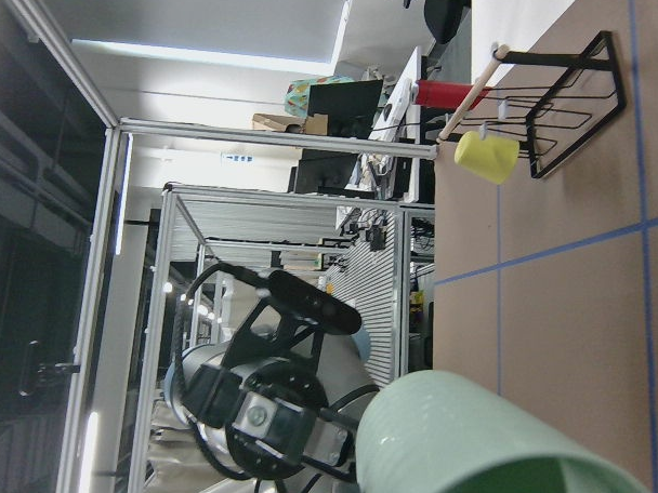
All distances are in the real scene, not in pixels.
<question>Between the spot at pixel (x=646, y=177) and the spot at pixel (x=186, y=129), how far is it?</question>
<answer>Best guess: 119.6 centimeters.</answer>
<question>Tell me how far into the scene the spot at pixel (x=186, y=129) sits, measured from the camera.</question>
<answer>Somewhere near 146.3 centimeters.</answer>
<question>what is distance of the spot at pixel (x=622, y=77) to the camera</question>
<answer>It's roughly 68.8 centimeters from the lens.</answer>
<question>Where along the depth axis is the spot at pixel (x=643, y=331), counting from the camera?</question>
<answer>62.5 centimeters, roughly.</answer>
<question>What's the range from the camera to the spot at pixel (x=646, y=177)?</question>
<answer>Close to 63.2 centimeters.</answer>
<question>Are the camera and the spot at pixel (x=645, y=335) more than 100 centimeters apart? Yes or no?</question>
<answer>No.</answer>
